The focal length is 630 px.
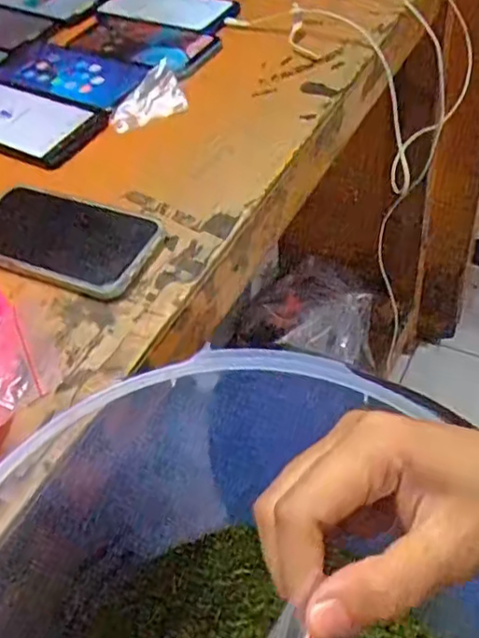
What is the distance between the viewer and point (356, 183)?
3.396 feet

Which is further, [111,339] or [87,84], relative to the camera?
[87,84]

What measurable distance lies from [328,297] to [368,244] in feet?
0.47

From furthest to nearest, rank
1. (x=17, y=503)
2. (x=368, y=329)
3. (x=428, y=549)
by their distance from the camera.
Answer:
(x=368, y=329) → (x=17, y=503) → (x=428, y=549)

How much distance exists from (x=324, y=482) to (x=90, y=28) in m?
0.60

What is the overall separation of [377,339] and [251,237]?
0.70 m

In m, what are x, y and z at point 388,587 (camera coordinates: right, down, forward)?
(0.044, 0.079, 0.196)

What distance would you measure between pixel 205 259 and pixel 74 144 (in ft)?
0.64

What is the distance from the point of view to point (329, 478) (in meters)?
0.21

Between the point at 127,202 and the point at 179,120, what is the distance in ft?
0.38

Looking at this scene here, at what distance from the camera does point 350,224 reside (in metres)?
1.13

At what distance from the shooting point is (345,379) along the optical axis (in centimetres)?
33.5

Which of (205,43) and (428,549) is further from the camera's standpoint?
(205,43)

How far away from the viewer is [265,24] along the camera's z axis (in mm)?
633

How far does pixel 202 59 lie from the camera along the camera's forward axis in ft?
1.94

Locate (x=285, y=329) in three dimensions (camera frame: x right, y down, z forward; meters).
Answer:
(0.084, 0.018, 1.165)

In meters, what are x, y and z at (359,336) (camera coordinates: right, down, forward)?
(0.209, 0.029, 1.105)

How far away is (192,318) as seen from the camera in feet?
1.41

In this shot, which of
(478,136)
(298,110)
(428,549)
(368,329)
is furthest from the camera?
(368,329)

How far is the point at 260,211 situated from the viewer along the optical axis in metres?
0.47

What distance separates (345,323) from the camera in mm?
1099

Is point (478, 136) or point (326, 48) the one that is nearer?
point (326, 48)

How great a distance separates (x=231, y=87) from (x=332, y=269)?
2.327 ft
